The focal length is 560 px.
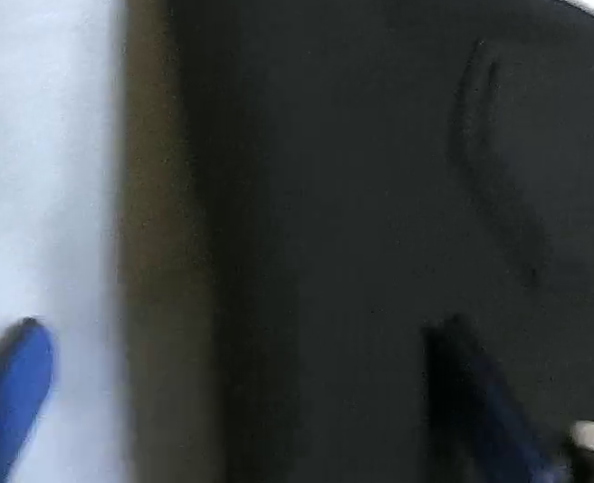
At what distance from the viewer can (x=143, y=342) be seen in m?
0.121

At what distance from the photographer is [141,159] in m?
0.137

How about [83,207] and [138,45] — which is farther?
[138,45]

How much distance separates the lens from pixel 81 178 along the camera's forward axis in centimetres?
12.7

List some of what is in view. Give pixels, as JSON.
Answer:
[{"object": "black pants", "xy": [424, 175]}]

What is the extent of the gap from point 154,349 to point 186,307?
0.013m

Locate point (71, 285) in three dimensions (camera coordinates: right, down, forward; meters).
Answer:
(-0.050, 0.010, 0.117)

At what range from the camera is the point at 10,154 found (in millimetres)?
119

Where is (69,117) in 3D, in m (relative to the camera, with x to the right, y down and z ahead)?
(-0.057, -0.031, 0.130)

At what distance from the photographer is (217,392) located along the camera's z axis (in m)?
0.124

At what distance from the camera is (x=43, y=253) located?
0.116 meters

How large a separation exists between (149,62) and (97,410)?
9.5cm

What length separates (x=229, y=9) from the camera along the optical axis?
0.136 m

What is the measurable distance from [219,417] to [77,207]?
0.059 m

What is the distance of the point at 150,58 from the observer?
0.150 m

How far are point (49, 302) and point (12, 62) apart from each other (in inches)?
2.53
